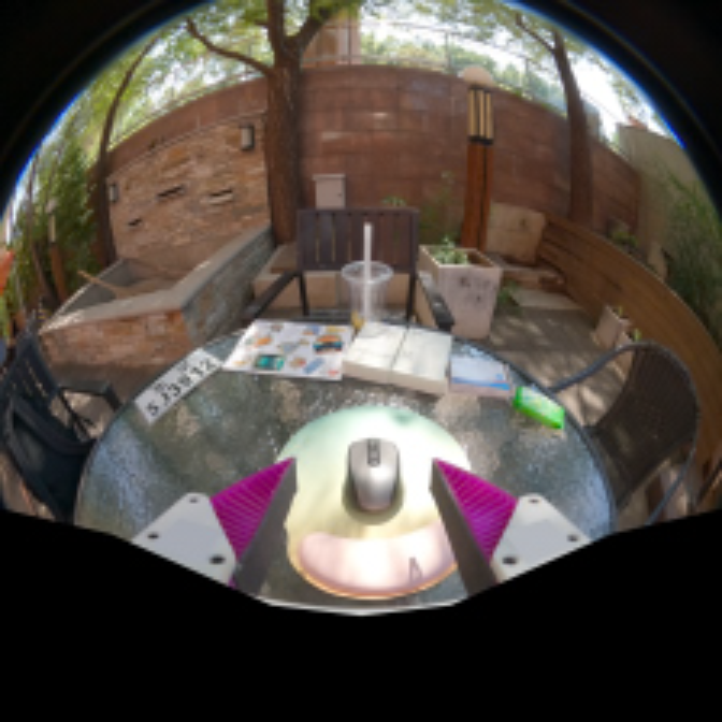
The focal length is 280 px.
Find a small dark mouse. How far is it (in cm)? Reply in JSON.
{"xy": [372, 462], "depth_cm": 27.1}
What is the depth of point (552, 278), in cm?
247.7
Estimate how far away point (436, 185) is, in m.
2.671
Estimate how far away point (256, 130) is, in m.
2.049
